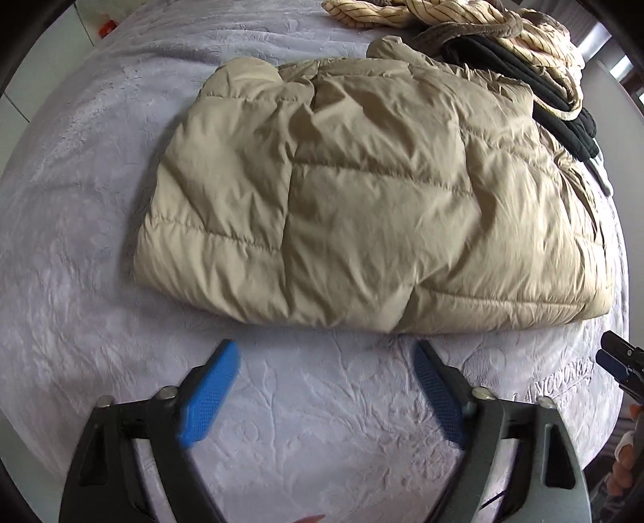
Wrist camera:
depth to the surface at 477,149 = 14.1 centimeters
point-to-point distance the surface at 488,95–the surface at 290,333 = 28.9 centimeters
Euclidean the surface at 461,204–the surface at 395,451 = 21.4 centimeters
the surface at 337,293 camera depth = 15.5 centimeters
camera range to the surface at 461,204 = 14.0 centimeters
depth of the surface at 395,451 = 17.9 centimeters
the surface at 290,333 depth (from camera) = 20.3 centimeters
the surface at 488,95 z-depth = 14.8 centimeters
